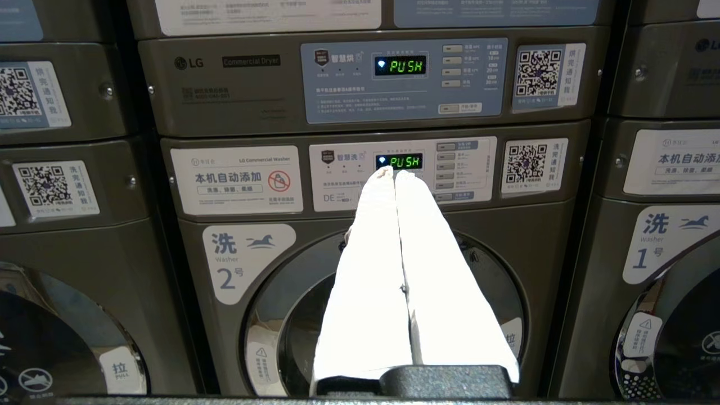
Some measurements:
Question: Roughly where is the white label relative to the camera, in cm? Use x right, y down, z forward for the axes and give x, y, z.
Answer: (-18.4, -3.5, 55.0)

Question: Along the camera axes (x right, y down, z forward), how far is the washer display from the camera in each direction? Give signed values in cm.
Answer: (-15.8, 9.0, 60.3)

